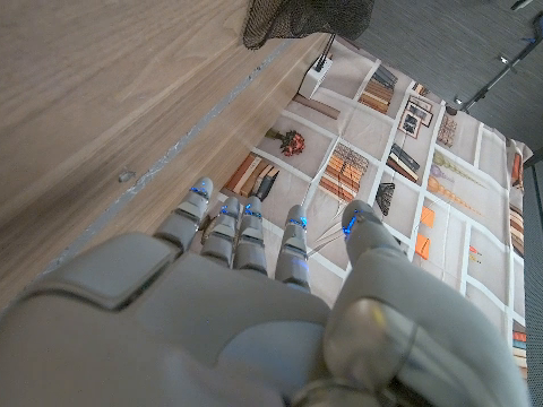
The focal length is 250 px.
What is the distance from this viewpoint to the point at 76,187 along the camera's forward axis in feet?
0.59

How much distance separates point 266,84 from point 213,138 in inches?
7.05

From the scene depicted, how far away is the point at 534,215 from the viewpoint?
5.324ft

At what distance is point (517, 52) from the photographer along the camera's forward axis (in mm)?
1542

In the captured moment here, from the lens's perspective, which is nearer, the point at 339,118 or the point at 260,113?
the point at 260,113

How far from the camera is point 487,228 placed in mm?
769

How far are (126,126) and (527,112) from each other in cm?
239.2

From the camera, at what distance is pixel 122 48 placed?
0.16 m

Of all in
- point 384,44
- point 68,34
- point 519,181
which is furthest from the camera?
point 384,44

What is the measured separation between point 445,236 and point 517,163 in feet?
1.81

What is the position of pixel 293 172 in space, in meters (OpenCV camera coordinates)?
(0.057, -0.075, 0.667)

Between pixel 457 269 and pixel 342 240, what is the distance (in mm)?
341

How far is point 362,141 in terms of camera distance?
0.79m

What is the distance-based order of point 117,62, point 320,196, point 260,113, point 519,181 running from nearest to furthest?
point 117,62, point 260,113, point 320,196, point 519,181

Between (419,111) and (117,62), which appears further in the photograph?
(419,111)

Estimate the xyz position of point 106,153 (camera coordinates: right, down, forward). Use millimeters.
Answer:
(-125, -35, 190)

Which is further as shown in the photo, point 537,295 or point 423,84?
point 423,84

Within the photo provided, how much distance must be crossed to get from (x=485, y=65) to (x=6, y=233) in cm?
227.8

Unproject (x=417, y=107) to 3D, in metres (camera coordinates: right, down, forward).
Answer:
(0.540, -0.324, 0.948)

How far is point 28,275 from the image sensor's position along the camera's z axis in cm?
18.2

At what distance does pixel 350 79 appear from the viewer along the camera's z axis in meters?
0.95

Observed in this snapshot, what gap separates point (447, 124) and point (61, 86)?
1130 mm

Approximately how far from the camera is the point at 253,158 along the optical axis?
2.151ft
